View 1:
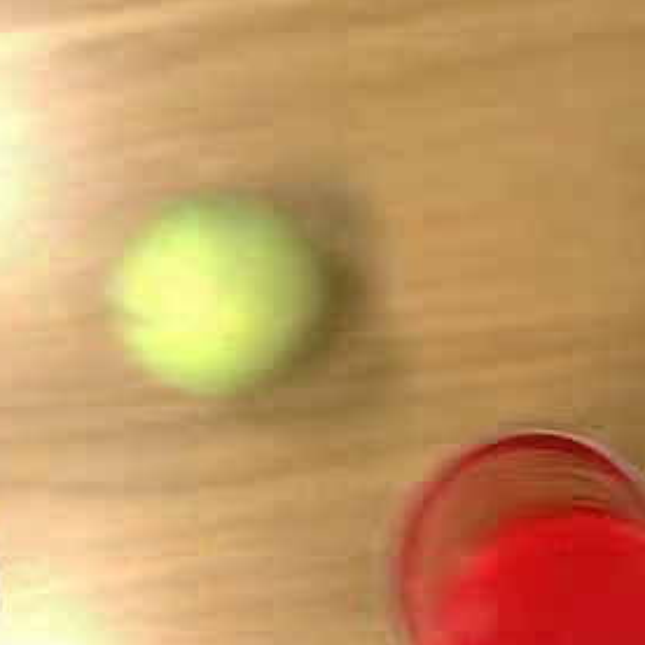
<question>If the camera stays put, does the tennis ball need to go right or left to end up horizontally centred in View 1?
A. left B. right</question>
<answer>B. right</answer>
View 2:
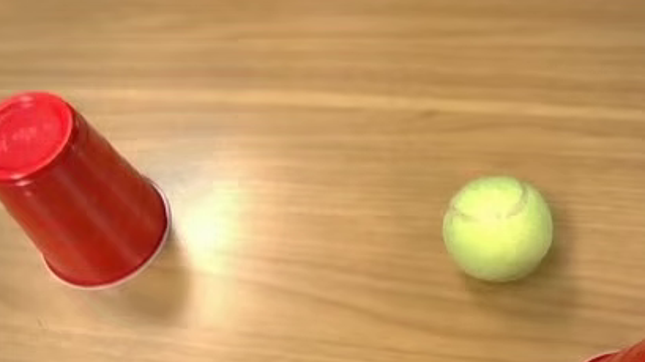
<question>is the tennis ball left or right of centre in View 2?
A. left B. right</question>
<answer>B. right</answer>
